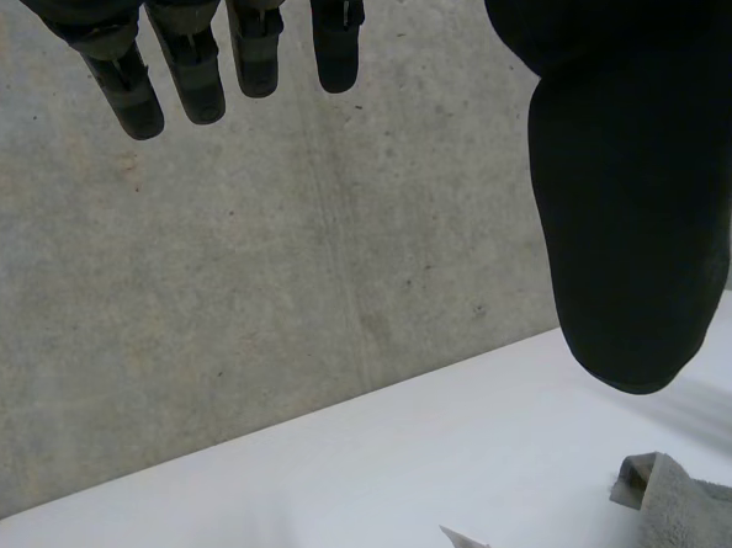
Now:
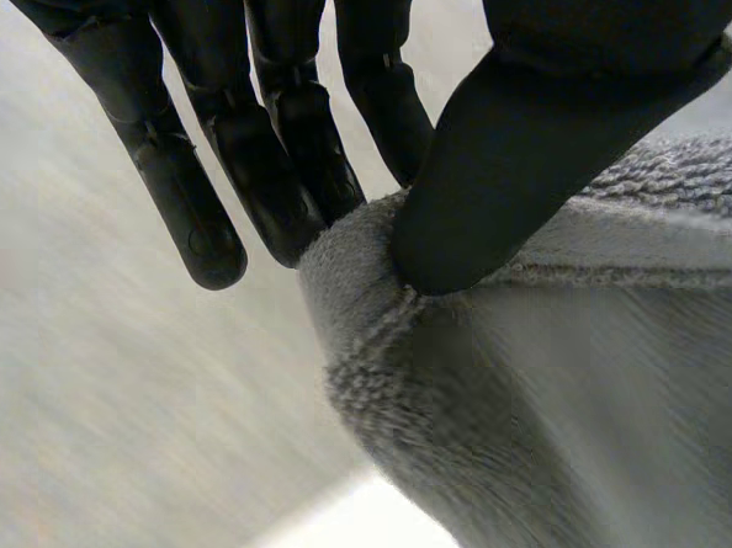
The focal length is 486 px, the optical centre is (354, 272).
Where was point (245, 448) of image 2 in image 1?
[275, 337]
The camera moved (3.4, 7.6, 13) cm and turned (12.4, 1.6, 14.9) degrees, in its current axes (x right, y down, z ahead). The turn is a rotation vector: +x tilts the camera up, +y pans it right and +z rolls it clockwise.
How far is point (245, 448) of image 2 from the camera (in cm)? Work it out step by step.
In image 1: (275, 337)
Lens distortion: small
Corrected for the turn = (275, 337) rotated by (-12.4, -1.6, -14.9) degrees = (291, 470)
Disparity in x = 291 - 245 = 46 px
Pixels from centre = 291 - 354 = -63 px
Depth = (focal length × move right - pixels from centre × move ahead) / disparity = (486 × 3.4 - (-63) × 13) / 46 = (1652.4 - (-819)) / 46 = 2471.4 / 46 = 53.7 cm
